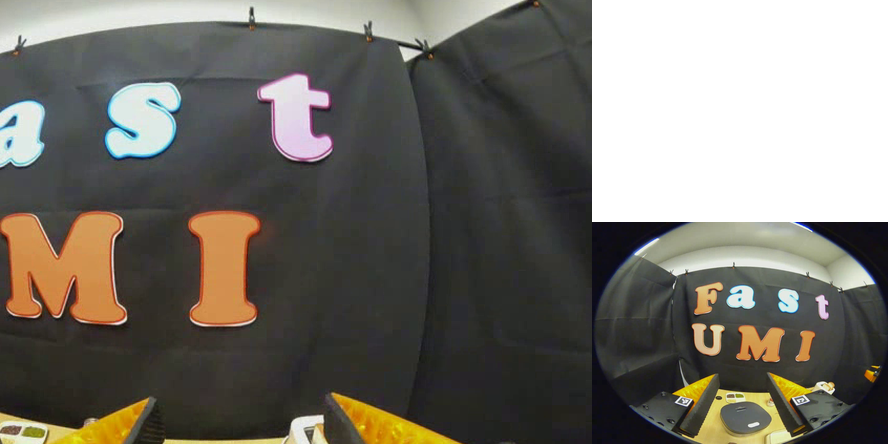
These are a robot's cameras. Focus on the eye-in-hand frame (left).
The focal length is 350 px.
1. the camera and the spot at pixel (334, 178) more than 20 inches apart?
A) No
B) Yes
B) Yes
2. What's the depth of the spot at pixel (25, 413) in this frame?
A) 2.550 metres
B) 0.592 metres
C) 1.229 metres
B) 0.592 metres
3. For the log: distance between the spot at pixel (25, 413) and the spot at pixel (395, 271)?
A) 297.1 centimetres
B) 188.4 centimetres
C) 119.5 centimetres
C) 119.5 centimetres
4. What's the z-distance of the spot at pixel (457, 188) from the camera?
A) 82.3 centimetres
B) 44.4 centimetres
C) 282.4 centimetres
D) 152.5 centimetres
A) 82.3 centimetres
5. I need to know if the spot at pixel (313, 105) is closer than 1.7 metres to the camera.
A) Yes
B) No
A) Yes
